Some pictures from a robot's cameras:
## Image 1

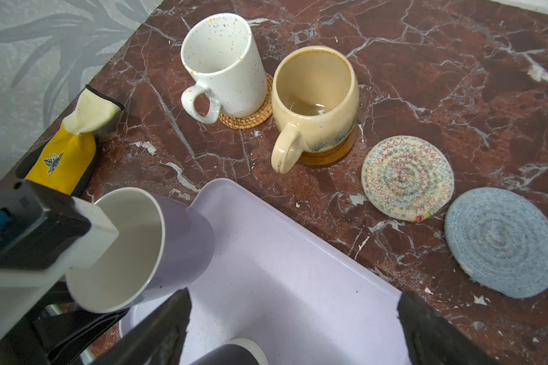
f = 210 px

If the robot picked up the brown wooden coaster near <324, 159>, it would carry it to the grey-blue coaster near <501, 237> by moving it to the right in the frame.
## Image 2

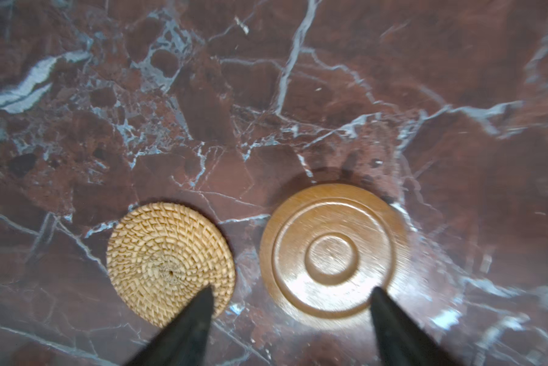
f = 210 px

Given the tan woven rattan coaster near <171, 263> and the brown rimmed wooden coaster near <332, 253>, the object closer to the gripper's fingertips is the brown rimmed wooden coaster.
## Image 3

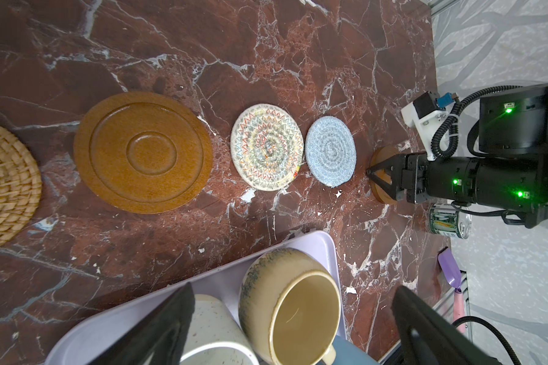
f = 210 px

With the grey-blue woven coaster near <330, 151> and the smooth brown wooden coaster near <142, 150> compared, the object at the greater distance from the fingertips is the grey-blue woven coaster.
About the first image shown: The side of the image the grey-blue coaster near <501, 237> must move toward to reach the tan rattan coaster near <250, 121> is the left.
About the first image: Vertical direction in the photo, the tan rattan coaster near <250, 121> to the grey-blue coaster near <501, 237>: down.
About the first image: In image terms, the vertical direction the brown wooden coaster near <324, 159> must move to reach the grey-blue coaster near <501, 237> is down.
